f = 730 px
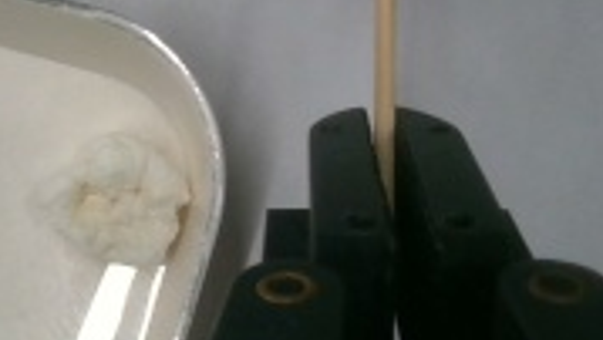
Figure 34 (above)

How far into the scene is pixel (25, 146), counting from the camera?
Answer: 0.137 metres
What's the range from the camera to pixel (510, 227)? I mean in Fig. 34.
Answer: 0.078 metres
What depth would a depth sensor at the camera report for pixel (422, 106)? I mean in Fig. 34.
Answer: 0.139 metres
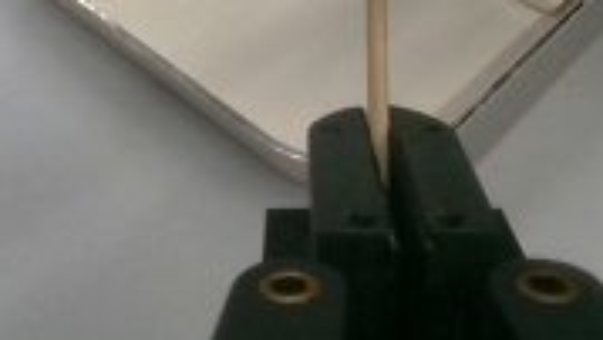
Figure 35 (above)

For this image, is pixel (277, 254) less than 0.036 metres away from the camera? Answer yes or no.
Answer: no
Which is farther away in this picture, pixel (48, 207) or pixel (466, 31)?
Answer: pixel (466, 31)
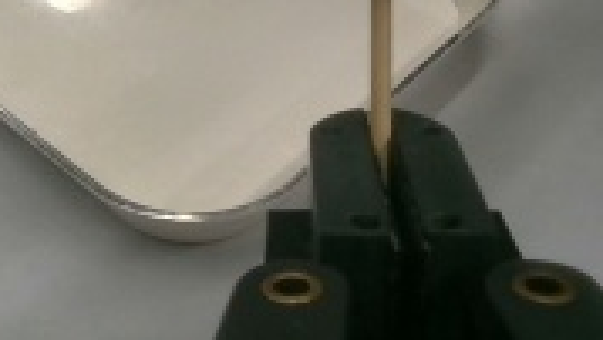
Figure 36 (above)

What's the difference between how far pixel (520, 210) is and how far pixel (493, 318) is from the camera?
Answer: 0.120 metres
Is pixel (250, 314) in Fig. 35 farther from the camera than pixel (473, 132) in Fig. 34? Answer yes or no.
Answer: no
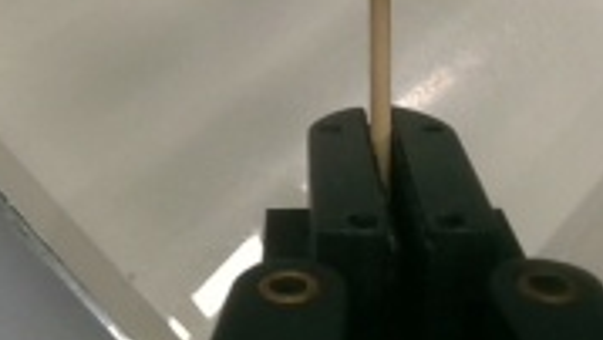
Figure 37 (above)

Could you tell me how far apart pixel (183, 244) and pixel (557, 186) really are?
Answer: 0.079 metres
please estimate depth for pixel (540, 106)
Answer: 0.164 metres
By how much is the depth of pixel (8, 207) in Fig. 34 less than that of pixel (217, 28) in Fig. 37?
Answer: 0.028 metres
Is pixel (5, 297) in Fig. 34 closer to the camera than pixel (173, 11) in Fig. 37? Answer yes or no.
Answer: yes
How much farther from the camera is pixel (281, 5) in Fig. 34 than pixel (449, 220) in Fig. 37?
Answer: 0.061 metres
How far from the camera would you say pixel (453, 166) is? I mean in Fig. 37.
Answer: 0.090 metres
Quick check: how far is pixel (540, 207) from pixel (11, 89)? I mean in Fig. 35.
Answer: 0.141 metres
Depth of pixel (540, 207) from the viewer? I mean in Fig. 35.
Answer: 0.184 metres
